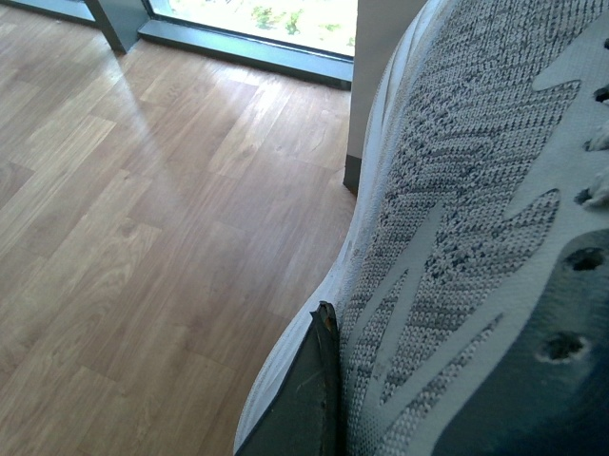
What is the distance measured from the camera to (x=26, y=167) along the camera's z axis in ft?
3.212

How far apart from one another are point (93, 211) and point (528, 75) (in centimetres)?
98.5

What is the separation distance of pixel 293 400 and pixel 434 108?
0.077 metres

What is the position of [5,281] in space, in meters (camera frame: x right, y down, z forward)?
(-0.653, 0.107, 0.820)

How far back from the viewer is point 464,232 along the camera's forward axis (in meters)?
0.073

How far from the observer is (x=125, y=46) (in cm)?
118.0

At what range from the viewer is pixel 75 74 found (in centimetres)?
115.7

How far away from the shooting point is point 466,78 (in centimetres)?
9.4

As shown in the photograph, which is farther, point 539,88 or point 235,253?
point 235,253

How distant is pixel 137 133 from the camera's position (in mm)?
1016

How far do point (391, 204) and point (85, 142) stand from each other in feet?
3.702

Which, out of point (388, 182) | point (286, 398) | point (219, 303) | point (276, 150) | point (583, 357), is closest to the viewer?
point (583, 357)

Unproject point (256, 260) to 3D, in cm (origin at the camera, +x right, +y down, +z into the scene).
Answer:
(-10.1, 5.9, 80.4)

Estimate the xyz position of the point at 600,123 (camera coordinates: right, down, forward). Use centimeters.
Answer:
(5.3, -1.9, 6.7)

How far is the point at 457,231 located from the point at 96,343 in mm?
829

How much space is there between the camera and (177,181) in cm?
92.5

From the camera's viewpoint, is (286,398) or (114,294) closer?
(286,398)

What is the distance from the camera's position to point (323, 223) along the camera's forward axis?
83.8cm

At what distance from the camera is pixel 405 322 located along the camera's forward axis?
72mm

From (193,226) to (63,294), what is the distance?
305 mm

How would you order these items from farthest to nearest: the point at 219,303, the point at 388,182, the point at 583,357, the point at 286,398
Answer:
the point at 219,303 → the point at 388,182 → the point at 286,398 → the point at 583,357

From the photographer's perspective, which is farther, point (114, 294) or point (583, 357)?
point (114, 294)
